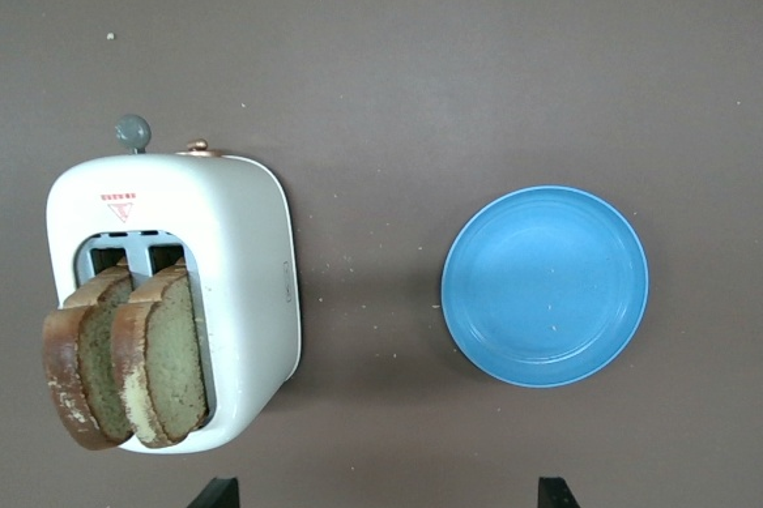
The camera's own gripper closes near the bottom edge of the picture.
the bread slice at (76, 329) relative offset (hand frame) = Left: 0.192 m, then up: 0.032 m, then forward: 0.131 m
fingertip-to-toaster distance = 0.253 m
